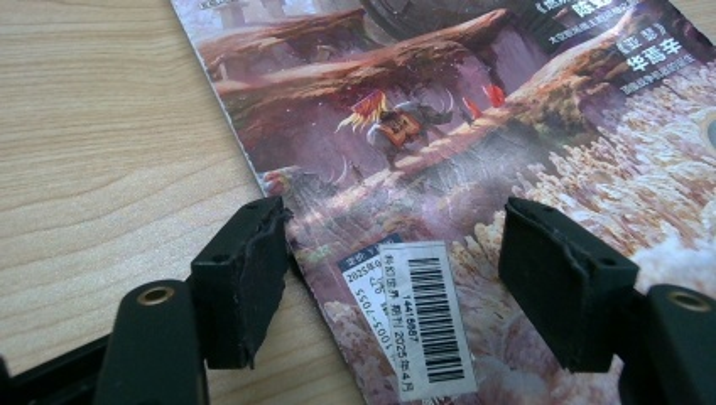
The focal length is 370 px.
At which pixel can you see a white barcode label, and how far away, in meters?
(423, 318), 0.099 meters

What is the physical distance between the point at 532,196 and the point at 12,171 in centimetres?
16.7

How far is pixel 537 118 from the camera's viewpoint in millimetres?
139

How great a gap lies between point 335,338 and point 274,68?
0.323 ft

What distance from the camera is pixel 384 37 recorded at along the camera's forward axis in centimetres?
15.0

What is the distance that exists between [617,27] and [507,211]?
0.141 metres

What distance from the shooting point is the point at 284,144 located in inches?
4.78

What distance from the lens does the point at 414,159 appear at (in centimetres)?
12.4

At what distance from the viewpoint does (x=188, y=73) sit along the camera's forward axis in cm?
13.7

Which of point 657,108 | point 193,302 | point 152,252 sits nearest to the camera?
point 193,302

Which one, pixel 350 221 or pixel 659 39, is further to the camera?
pixel 659 39

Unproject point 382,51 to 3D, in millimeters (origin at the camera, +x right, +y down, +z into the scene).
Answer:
(10, -61, 147)

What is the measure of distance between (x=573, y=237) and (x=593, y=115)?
0.312 feet

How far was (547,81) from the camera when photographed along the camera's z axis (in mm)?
149

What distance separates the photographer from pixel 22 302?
0.096 metres

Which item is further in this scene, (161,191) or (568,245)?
(161,191)

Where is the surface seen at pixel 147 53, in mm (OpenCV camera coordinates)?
(-81, -58, 140)

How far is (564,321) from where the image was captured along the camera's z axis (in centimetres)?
7.0
